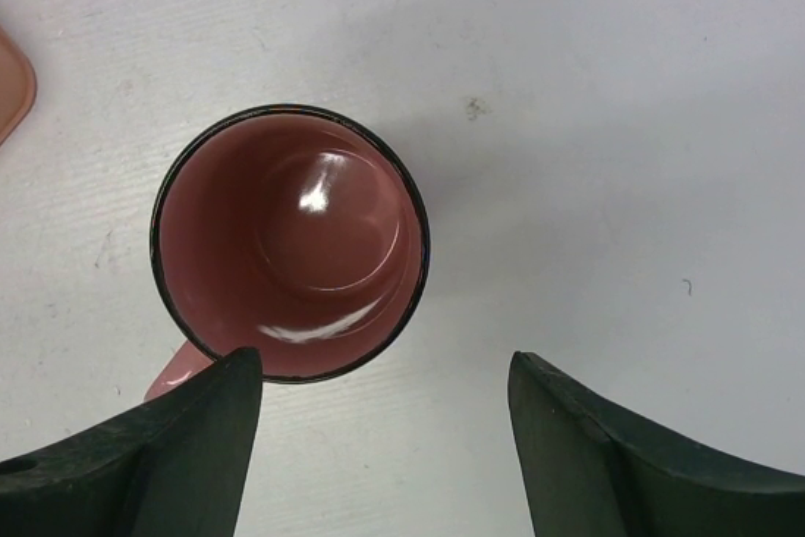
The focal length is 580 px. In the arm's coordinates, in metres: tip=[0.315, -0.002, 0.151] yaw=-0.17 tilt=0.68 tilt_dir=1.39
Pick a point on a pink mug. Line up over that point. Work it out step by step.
Pink mug: pixel (289, 241)
Going straight down, the gripper lands at: (385, 326)
Error right in the picture ~ -0.049 m
Error up in the picture ~ 0.015 m
Picture right, in the arm's axes = (cos(yaw), sin(yaw)) = (cos(-0.17), sin(-0.17)) = (0.986, -0.169)
Picture up, in the arm's axes = (-sin(yaw), cos(yaw)) = (0.169, 0.986)
Move = error right * picture right + error up * picture up = -0.049 * (0.986, -0.169) + 0.015 * (0.169, 0.986) = (-0.046, 0.023) m
Goal = tip + move = (0.315, -0.002) + (-0.046, 0.023) = (0.269, 0.021) m
Length of the move = sqrt((-0.046)**2 + 0.023**2) = 0.051 m
Lined up already (within 0.02 m)? 0.051 >= 0.02, so no
